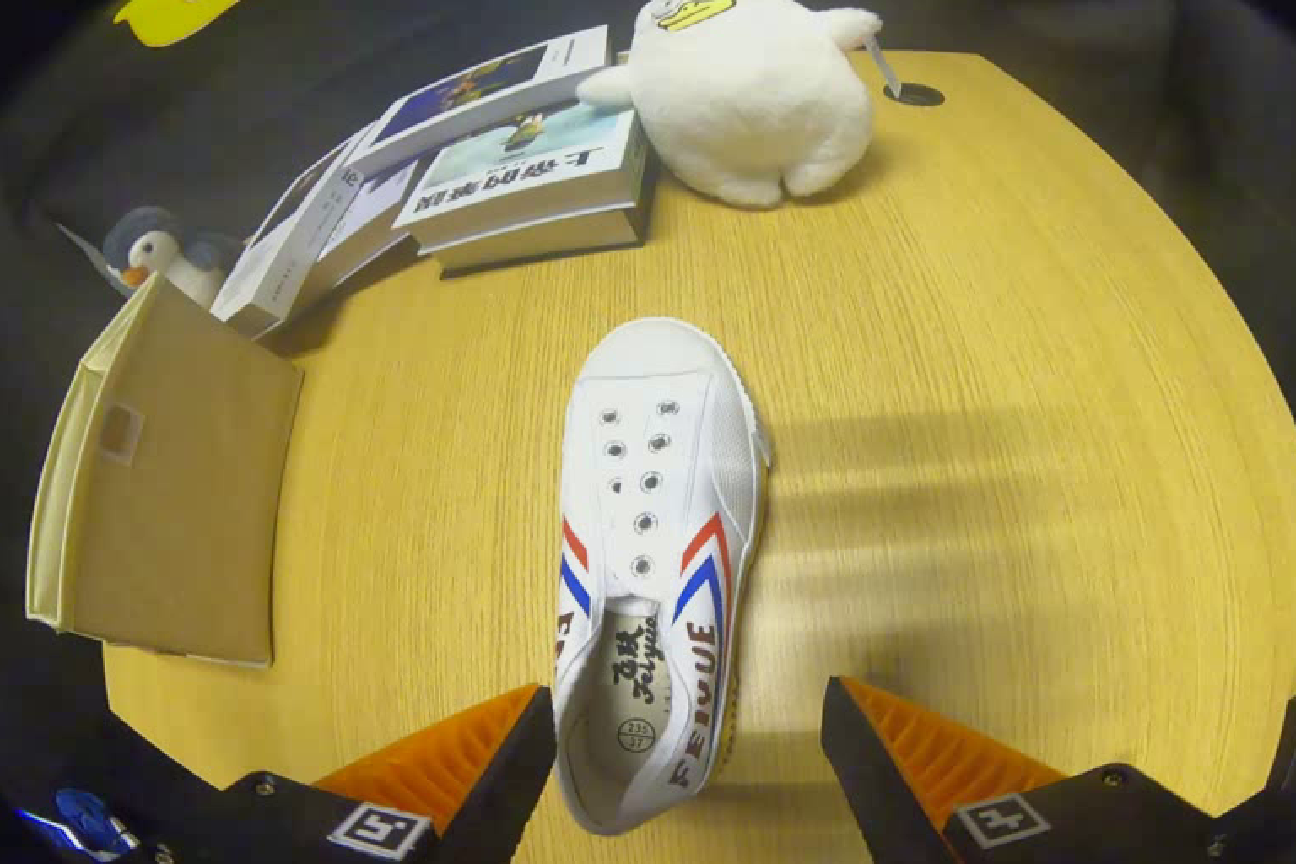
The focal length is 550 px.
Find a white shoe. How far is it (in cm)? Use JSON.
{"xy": [653, 557], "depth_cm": 20.0}
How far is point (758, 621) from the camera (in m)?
0.232
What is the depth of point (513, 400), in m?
0.313
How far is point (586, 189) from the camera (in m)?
0.285
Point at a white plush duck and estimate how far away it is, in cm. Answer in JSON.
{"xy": [746, 85], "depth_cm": 22.8}
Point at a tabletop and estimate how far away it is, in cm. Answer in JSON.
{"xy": [1025, 405], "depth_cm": 23.6}
